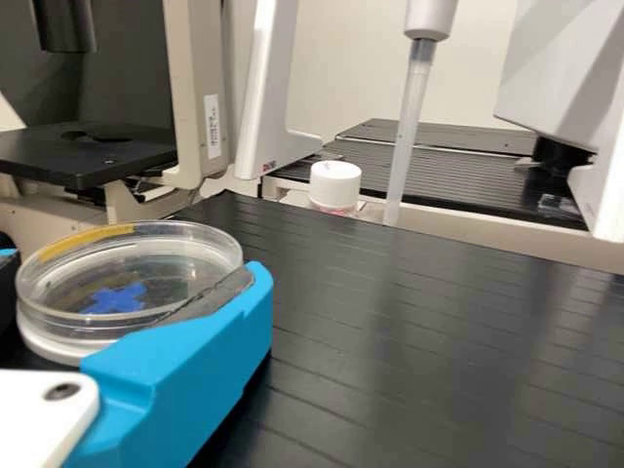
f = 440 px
How much distance separates the camera from the point at x=496, y=394? [millimetres]
=> Approximately 159 millimeters.
How much distance separates the camera from the point at x=548, y=150? [millimetres]
=> Approximately 525 millimeters.
How much distance separates the camera from the point at x=449, y=253? [millimetres]
=> Approximately 278 millimeters.
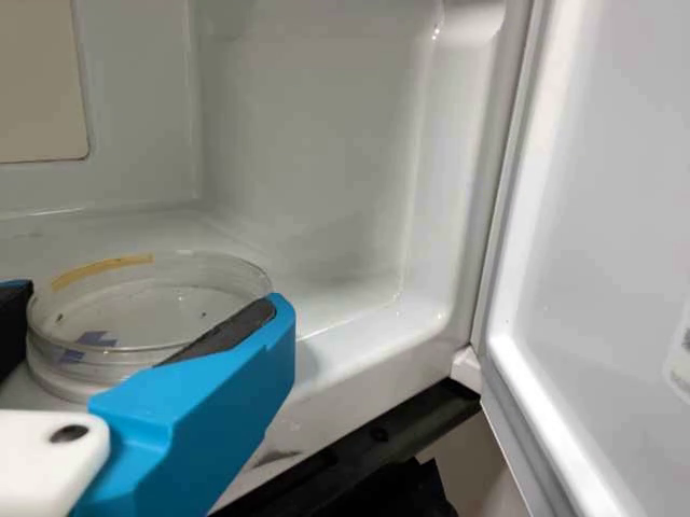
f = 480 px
How much distance separates the camera from the point at x=687, y=114? [millimetres]
=> Approximately 122 millimeters.
How much distance separates the camera from the point at x=454, y=386? [millimetres]
=> Approximately 224 millimeters.
How much distance separates the camera from the point at x=195, y=64? [millimetres]
=> Approximately 379 millimeters.
